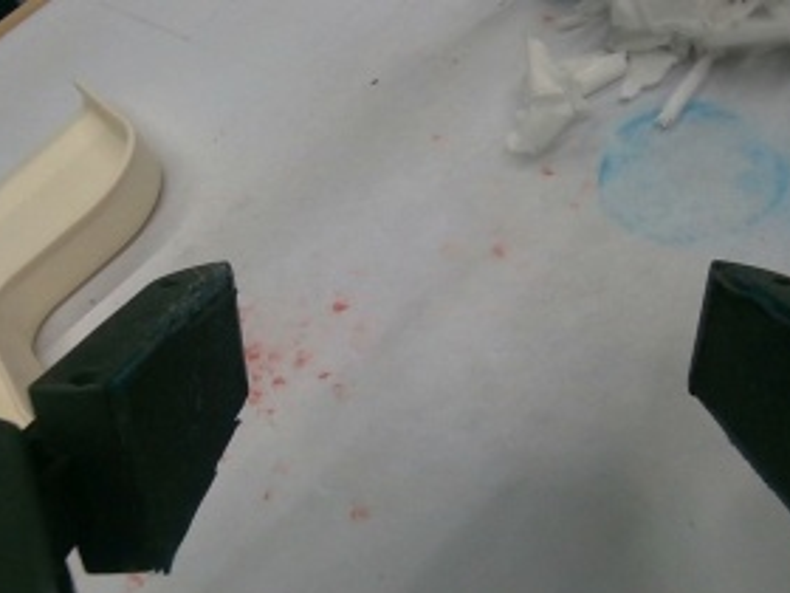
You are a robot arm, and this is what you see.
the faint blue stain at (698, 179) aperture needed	4.5 centimetres
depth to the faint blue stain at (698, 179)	15.6 centimetres
